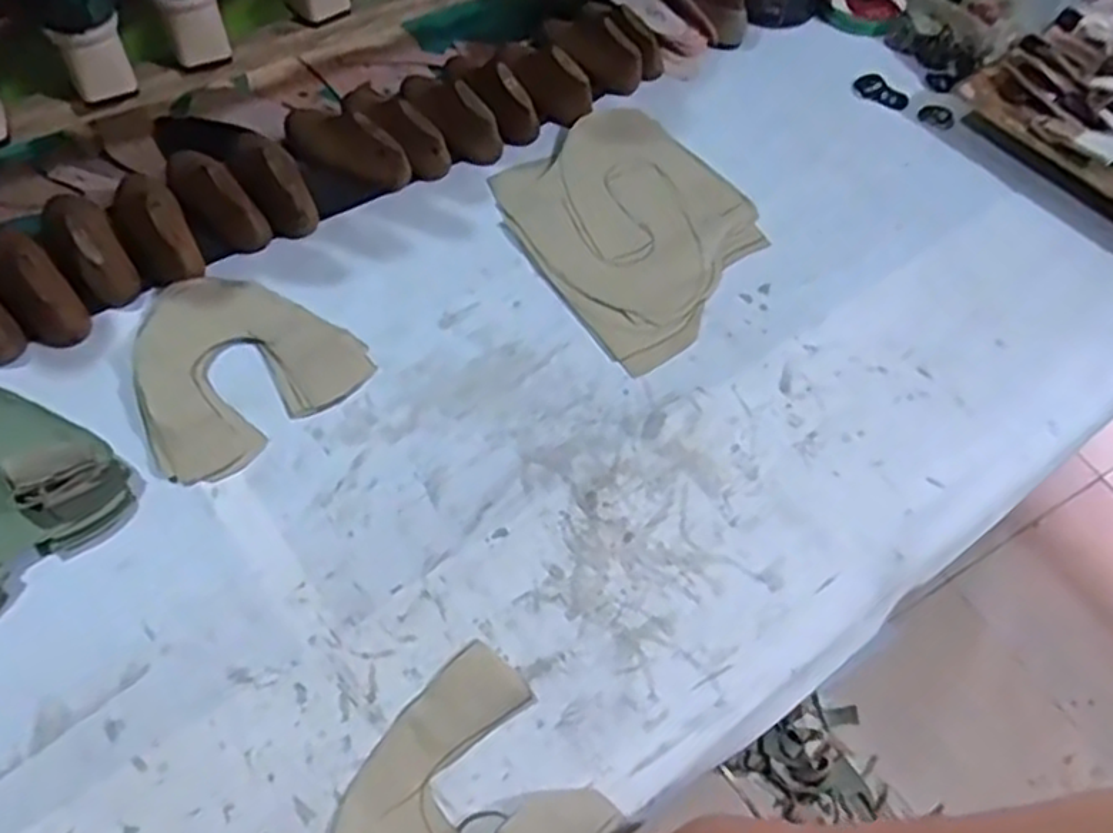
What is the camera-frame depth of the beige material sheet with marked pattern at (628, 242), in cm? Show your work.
Edge pixels: (513, 166), (673, 357)
Actual size parallel to the image plane: about 23.3 cm
Apparent size = sqrt((673 - 513)^2 + (357 - 166)^2) = 249 px
Focal length: about 870 px
Distance from the camera = focal length * actual size / apparent size = 870 * 23.3 / 249 = 81.4 cm
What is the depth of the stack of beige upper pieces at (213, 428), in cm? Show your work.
Edge pixels: (132, 370), (375, 370)
Actual size parallel to the image plane: about 19.6 cm
Apparent size = 375 - 132 = 243 px
Distance from the camera = focal length * actual size / apparent size = 870 * 19.6 / 243 = 70.2 cm
